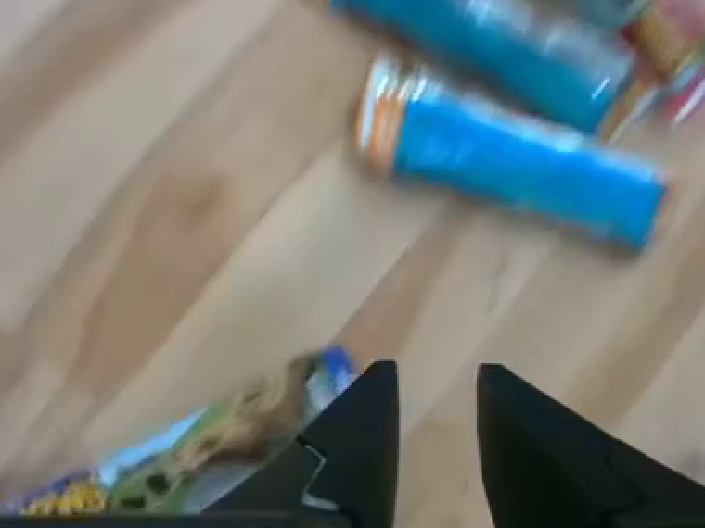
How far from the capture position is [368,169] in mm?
212

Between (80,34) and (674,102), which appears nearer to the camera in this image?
(80,34)

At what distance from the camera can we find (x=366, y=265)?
214 mm

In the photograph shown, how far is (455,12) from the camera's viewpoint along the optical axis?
0.640ft

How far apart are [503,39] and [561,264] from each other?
3.54 inches

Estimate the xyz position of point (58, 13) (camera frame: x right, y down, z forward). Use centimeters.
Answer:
(-8.6, -7.4, 18.2)

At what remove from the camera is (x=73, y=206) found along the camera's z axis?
7.33 inches

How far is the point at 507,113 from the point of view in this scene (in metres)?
0.212

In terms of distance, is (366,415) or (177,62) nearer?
(366,415)

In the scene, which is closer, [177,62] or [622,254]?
[177,62]

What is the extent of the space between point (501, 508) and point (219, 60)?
0.535 feet

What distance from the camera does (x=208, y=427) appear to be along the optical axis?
0.199m

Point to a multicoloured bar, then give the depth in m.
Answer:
[184,464], 0.193 m

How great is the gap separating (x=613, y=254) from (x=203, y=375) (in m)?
0.168

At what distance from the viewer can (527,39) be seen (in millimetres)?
200

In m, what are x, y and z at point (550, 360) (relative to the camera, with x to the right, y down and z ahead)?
(0.080, 0.039, 0.237)

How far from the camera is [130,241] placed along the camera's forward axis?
0.628 ft

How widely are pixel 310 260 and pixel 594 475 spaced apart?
0.152 meters
